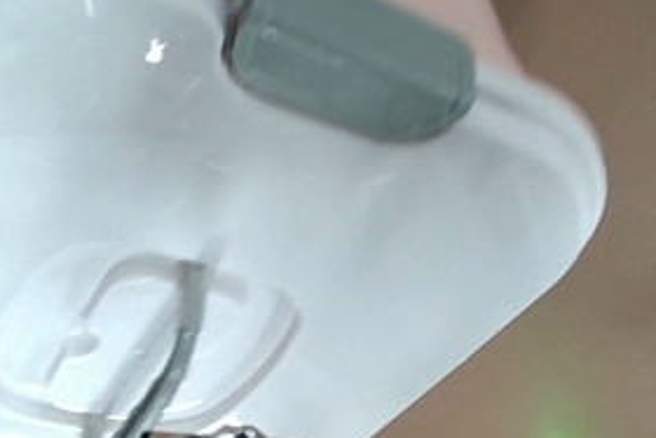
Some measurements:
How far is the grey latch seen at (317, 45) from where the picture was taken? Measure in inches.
The grey latch seen at (317, 45) appears at a camera distance of 8.7 in.
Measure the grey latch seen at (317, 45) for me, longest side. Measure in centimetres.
Measured along its longest side, the grey latch seen at (317, 45) is about 6.5 cm.
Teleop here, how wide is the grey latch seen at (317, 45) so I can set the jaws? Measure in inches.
The true width of the grey latch seen at (317, 45) is 1.3 in.
